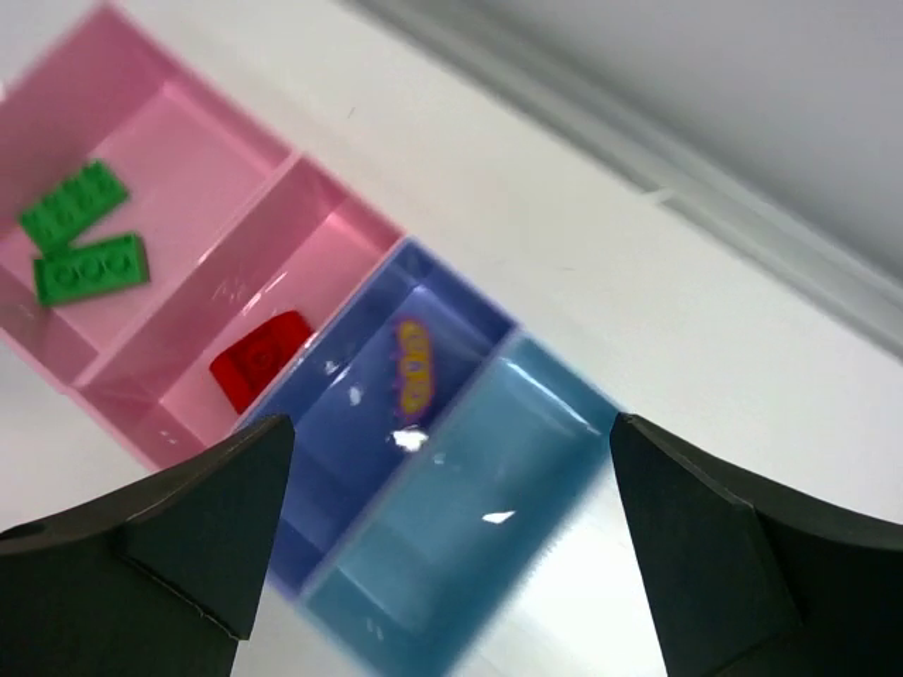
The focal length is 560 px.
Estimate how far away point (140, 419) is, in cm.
29.0
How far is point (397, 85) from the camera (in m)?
0.38
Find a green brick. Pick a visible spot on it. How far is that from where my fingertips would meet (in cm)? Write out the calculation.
Where the fingertips would meet: at (451, 426), depth ≈ 14.9 cm
Green brick: at (105, 267), depth ≈ 33.8 cm
Forward = object depth - fingertip depth = 33.8 - 14.9 = 18.9 cm
Right of the fingertips ≈ -21.6 cm
Down from the fingertips ≈ -6.9 cm
Straight-line distance = √(forward² + right² + down²) = √(18.9² + (-21.6)² + (-6.9)²) = 29.5 cm
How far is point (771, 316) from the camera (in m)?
0.35
